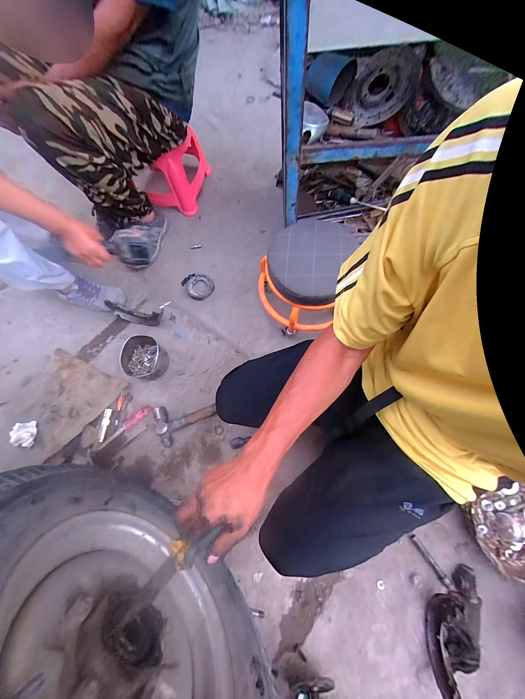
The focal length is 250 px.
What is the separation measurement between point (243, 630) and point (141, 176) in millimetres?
1220

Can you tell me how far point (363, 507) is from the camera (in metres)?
0.464

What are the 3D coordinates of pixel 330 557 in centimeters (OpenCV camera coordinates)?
(12.6, 38.2, 46.2)

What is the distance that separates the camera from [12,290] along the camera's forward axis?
94.0 cm

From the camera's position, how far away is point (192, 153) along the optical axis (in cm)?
106.3

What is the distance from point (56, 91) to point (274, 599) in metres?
1.351

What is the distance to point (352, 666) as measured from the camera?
0.602m

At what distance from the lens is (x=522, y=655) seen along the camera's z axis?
61.9 cm

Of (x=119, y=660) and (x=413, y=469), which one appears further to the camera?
(x=413, y=469)

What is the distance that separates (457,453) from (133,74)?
3.736ft

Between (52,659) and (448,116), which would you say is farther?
(448,116)

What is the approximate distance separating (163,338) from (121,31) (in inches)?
31.24

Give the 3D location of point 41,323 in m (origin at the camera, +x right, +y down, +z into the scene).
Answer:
(-0.800, -0.094, 0.912)

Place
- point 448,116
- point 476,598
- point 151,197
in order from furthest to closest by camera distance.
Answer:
point 151,197 > point 476,598 > point 448,116

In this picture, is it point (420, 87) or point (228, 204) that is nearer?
point (420, 87)

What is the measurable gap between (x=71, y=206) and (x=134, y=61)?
2.164 feet

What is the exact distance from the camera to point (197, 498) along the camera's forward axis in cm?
34.0

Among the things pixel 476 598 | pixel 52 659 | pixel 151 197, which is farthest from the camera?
pixel 151 197

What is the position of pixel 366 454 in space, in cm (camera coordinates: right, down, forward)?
(21.1, 21.2, 50.9)

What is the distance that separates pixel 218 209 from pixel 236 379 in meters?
0.787

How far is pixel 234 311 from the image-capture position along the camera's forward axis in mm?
933

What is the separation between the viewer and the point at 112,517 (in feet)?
1.433

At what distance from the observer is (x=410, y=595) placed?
0.657m
